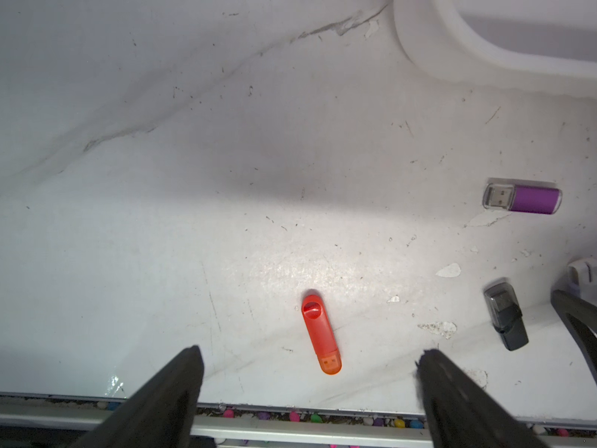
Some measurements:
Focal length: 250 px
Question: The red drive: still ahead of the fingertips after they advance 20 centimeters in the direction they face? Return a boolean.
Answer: false

